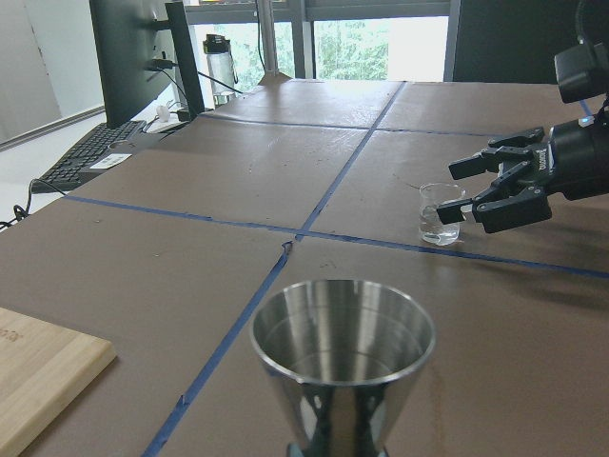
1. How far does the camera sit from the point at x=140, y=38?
The point at x=140, y=38 sits about 92.6 centimetres away.
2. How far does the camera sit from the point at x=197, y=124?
The point at x=197, y=124 sits about 96.3 centimetres away.
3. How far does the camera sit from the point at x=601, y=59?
The point at x=601, y=59 sits about 34.9 centimetres away.
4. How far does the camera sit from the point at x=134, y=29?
The point at x=134, y=29 sits about 89.6 centimetres away.
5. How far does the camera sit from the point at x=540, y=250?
The point at x=540, y=250 sits about 48.9 centimetres away.
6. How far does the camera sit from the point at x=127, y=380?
The point at x=127, y=380 sits about 36.9 centimetres away.
